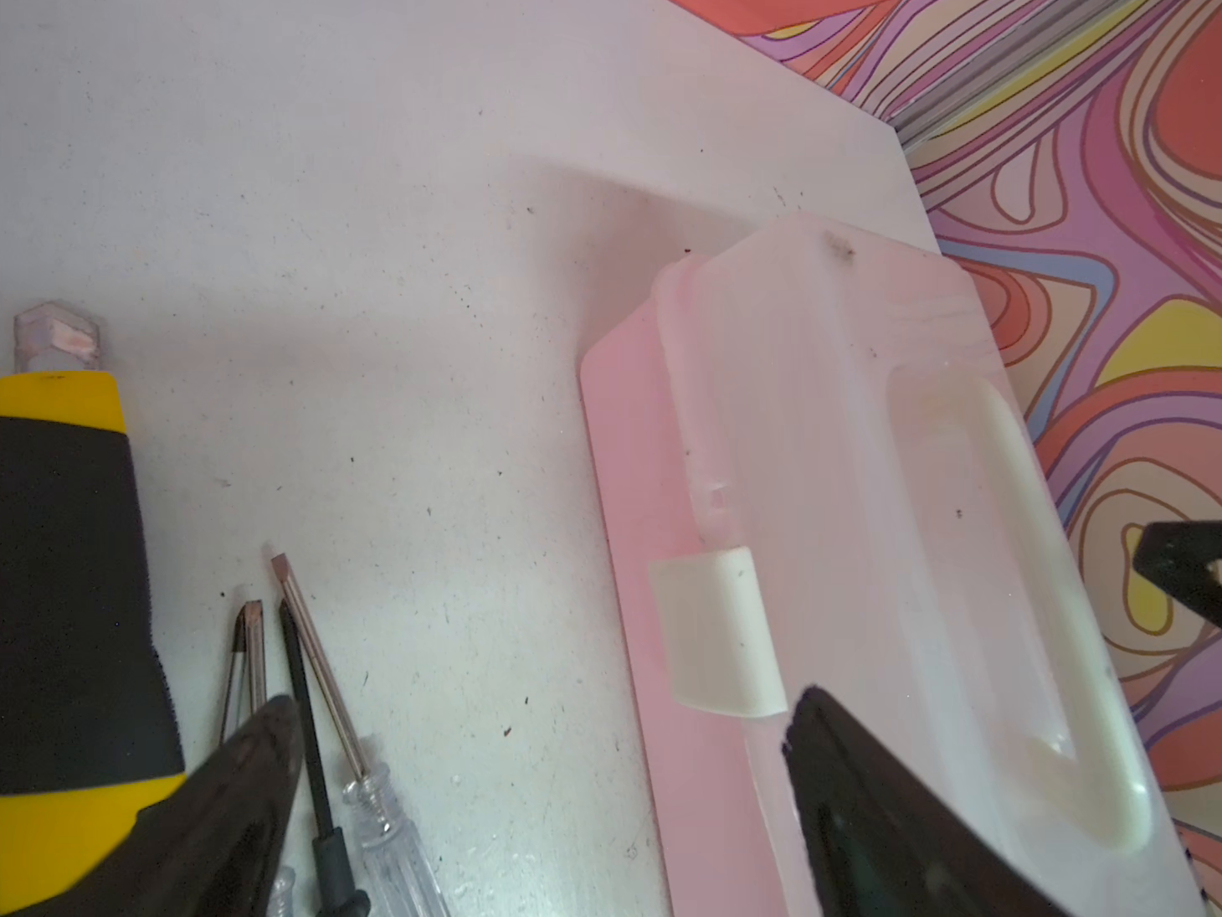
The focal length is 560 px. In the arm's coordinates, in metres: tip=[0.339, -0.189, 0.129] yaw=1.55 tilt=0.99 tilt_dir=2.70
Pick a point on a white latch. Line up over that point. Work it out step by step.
White latch: at (715, 628)
Spot straight below the gripper: (344, 701)
Offset right in the picture ≈ 0.096 m
Offset up in the picture ≈ 0.020 m
Picture right, in the arm's axes = (cos(yaw), sin(yaw)) = (cos(1.55), sin(1.55)) = (0.021, 1.000)
Picture up, in the arm's axes = (-sin(yaw), cos(yaw)) = (-1.000, 0.021)
Move = offset right × picture right + offset up × picture up = 0.096 × (0.021, 1.000) + 0.020 × (-1.000, 0.021) = (-0.018, 0.096) m
New position = tip + move = (0.339, -0.189) + (-0.018, 0.096) = (0.321, -0.093) m
Length of the move = √((-0.018)² + 0.096²) = 0.098 m
Lined up before moving (within 0.02 m)? 0.098 ≥ 0.02, so no
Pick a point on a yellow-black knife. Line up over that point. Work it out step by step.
Yellow-black knife: at (64, 595)
Spot straight below the gripper: (344, 701)
Offset right in the picture ≈ -0.079 m
Offset up in the picture ≈ 0.026 m
Picture right, in the arm's axes = (cos(yaw), sin(yaw)) = (cos(1.55), sin(1.55)) = (0.021, 1.000)
Picture up, in the arm's axes = (-sin(yaw), cos(yaw)) = (-1.000, 0.021)
Move = offset right × picture right + offset up × picture up = -0.079 × (0.021, 1.000) + 0.026 × (-1.000, 0.021) = (-0.028, -0.078) m
New position = tip + move = (0.339, -0.189) + (-0.028, -0.078) = (0.311, -0.267) m
Length of the move = √((-0.028)² + (-0.078)²) = 0.083 m
Lined up before moving (within 0.02 m)? 0.083 ≥ 0.02, so no
